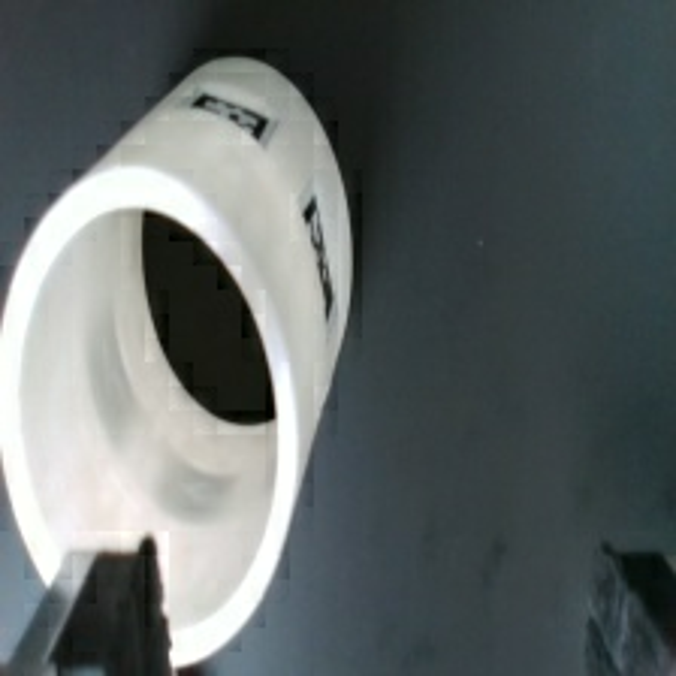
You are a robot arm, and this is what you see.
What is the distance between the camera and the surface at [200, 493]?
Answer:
15.6 cm or so.
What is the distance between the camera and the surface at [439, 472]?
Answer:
20.9 cm or so.
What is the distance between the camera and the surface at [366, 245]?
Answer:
19.4 cm or so.
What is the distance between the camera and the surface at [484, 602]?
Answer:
21.8 cm or so.
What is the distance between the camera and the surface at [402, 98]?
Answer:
18.6 cm or so.
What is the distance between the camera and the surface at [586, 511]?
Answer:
21.2 cm or so.
